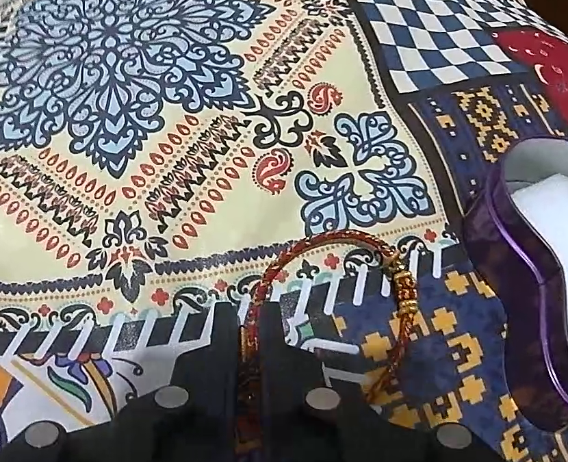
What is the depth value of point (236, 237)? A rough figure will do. 132 millimetres
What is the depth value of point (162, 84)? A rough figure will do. 149 millimetres
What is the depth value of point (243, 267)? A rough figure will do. 129 millimetres
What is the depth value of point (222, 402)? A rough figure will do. 80 millimetres
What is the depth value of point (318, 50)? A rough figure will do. 171 millimetres
